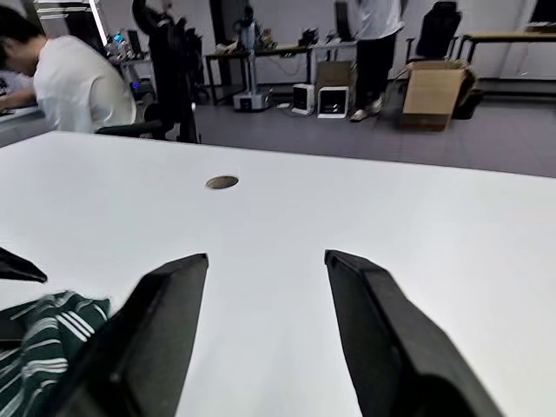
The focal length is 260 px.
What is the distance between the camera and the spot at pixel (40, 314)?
around 21.9 centimetres
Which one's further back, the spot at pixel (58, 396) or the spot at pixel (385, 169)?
the spot at pixel (385, 169)
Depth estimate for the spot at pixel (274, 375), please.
around 17.3 centimetres
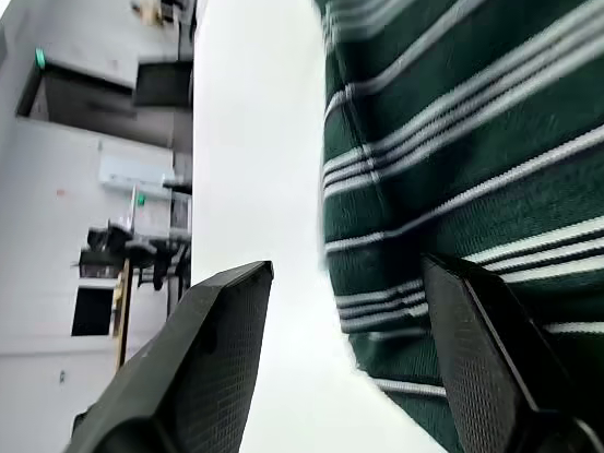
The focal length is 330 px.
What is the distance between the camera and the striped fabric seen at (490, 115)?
around 8.6 centimetres
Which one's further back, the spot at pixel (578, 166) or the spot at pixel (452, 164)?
the spot at pixel (452, 164)
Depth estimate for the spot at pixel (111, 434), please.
around 4.9 centimetres
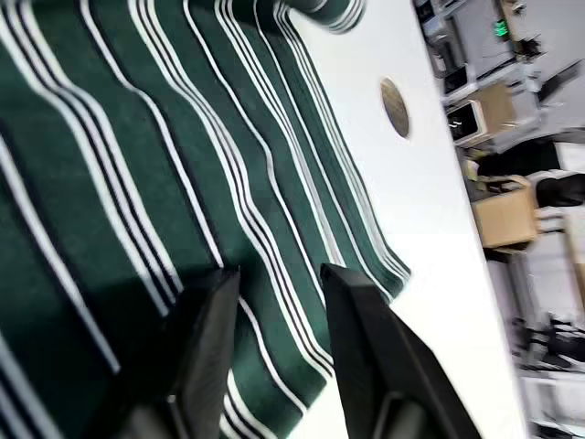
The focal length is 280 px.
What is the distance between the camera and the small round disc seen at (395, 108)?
around 26.8 centimetres
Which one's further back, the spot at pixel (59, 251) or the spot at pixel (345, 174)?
the spot at pixel (345, 174)
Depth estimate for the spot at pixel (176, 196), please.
around 9.9 centimetres
